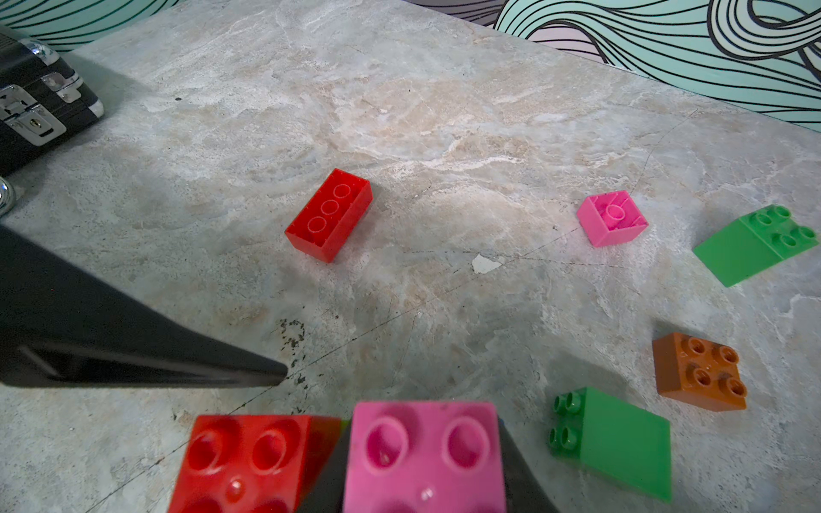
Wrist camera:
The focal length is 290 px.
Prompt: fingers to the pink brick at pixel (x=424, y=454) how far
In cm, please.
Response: 4.4 cm

